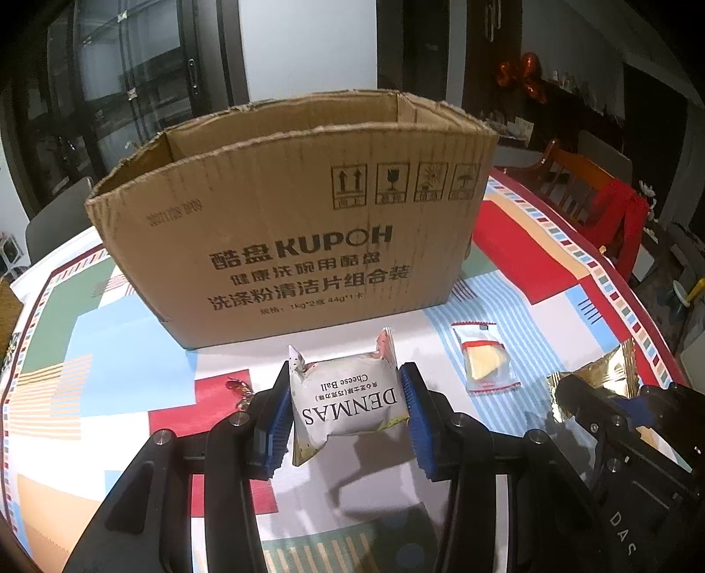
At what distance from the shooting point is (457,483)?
0.05 metres

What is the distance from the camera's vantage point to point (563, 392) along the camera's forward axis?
10.6 centimetres

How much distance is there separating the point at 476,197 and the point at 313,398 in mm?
138

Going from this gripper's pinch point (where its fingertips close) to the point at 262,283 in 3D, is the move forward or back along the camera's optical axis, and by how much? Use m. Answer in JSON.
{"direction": "forward", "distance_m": 0.029}

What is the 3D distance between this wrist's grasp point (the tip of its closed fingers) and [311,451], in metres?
0.05

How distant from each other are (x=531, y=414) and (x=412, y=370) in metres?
0.13

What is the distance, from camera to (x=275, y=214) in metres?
0.12

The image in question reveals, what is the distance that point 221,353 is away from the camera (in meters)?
0.20

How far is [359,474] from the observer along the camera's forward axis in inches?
5.58

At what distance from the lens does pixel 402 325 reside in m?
0.21

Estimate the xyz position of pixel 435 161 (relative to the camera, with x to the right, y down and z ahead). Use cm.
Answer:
(4.2, -6.8, 11.7)

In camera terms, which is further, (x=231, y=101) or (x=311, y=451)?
(x=231, y=101)

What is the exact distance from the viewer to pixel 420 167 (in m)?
0.12

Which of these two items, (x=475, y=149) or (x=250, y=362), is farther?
(x=250, y=362)

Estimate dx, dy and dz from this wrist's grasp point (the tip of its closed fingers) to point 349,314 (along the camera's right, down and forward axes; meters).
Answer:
(0.000, -0.024, 0.074)

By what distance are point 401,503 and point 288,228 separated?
17.1 centimetres

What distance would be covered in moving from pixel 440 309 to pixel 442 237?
0.08 meters

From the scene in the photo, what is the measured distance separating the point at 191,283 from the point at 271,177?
0.274 ft

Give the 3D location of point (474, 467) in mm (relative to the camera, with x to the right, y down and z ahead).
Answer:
(33, 44, 56)

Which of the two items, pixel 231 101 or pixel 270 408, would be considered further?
pixel 231 101

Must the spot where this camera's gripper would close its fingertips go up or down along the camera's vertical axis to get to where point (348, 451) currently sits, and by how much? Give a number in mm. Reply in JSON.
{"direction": "down", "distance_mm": 60}

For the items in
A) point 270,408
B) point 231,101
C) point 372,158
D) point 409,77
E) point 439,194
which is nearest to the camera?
point 270,408

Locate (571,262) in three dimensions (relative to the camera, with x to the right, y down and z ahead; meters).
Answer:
(0.285, -0.047, 0.260)

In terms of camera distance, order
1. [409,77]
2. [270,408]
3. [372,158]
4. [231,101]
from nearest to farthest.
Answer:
[270,408], [372,158], [231,101], [409,77]

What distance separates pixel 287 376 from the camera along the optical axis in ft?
0.34

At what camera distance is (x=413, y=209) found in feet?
0.46

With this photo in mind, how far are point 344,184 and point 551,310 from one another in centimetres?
23.3
